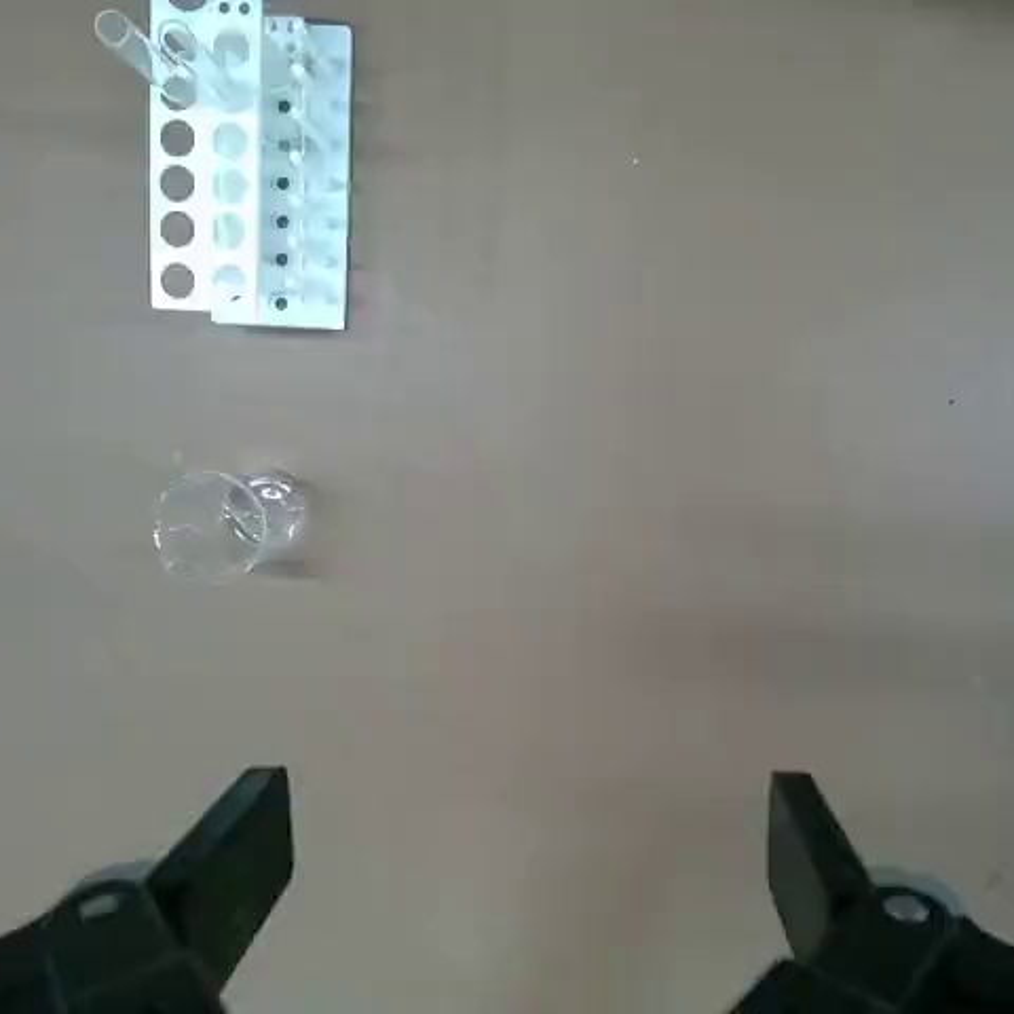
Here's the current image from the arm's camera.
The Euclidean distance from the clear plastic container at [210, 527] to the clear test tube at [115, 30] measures 33.9 cm.
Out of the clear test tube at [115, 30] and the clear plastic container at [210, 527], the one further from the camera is the clear plastic container.
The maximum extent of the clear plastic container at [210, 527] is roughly 11.7 cm.
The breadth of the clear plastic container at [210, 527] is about 8.1 cm.
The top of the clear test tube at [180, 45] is 10.6 cm above the table.
